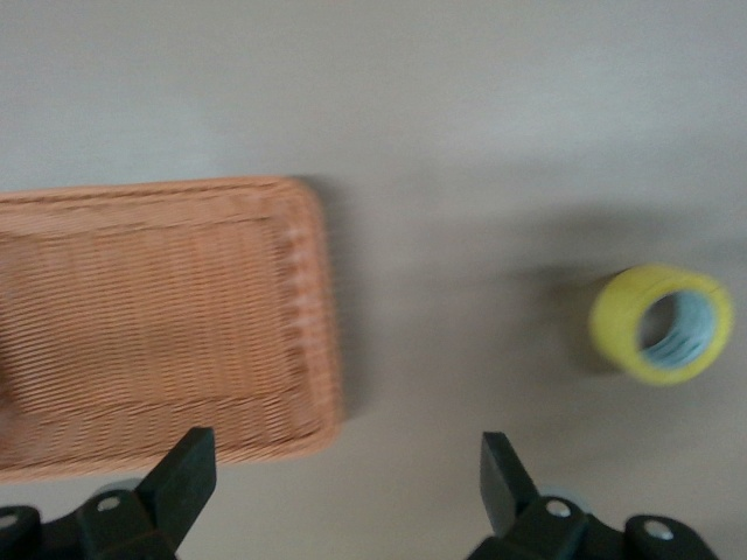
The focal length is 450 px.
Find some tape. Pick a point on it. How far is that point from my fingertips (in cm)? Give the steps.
Where the fingertips would meet: at (348, 456), depth ≈ 16.4 cm
Tape: at (696, 337), depth ≈ 44.0 cm
Forward = object depth - fingertip depth = 44.0 - 16.4 = 27.6 cm
Right of the fingertips ≈ 32.4 cm
Down from the fingertips ≈ -1.0 cm
Straight-line distance = √(forward² + right² + down²) = √(27.6² + 32.4² + (-1.0)²) = 42.6 cm
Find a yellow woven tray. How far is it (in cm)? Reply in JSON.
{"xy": [167, 306], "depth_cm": 42.3}
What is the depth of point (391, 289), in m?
0.438
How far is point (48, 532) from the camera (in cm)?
10.3
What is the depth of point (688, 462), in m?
0.515
